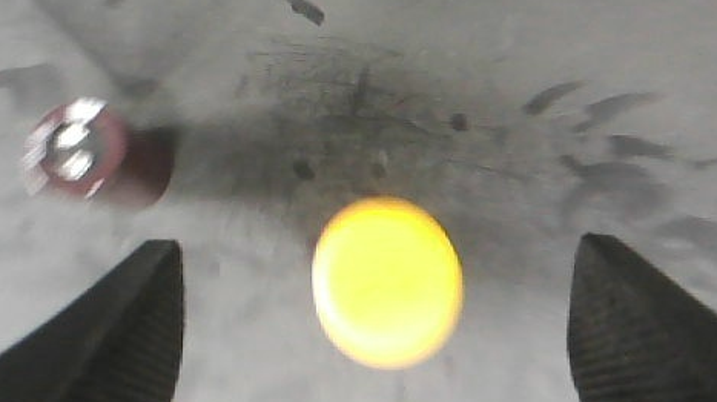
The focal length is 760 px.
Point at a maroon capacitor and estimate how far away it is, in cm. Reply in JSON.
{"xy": [83, 152], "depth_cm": 23.2}
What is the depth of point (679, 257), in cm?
27.0
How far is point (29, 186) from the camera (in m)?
0.280
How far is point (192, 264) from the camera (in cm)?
27.2
